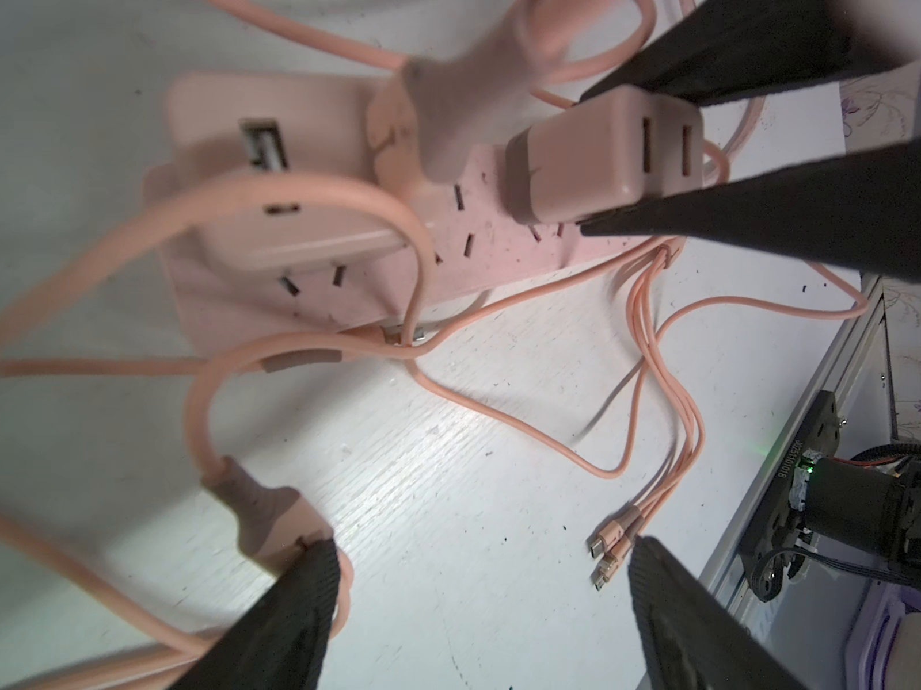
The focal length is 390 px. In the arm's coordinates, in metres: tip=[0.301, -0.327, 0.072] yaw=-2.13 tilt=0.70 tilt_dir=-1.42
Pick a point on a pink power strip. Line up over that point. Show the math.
Pink power strip: at (491, 252)
Going straight down, the gripper lands at: (398, 476)
Offset right in the picture: about 0.022 m
Offset up in the picture: about 0.076 m
Picture right, in the arm's axes = (cos(yaw), sin(yaw)) = (cos(-2.13), sin(-2.13)) = (-0.531, -0.848)
Picture up, in the arm's axes = (-sin(yaw), cos(yaw)) = (0.848, -0.531)
Move = offset right * picture right + offset up * picture up = 0.022 * (-0.531, -0.848) + 0.076 * (0.848, -0.531) = (0.053, -0.059) m
Goal = tip + move = (0.301, -0.327) + (0.053, -0.059) = (0.354, -0.386) m
Length of the move = sqrt(0.053^2 + (-0.059)^2) = 0.079 m
Lined up to begin with (within 0.02 m)? 0.079 >= 0.02, so no
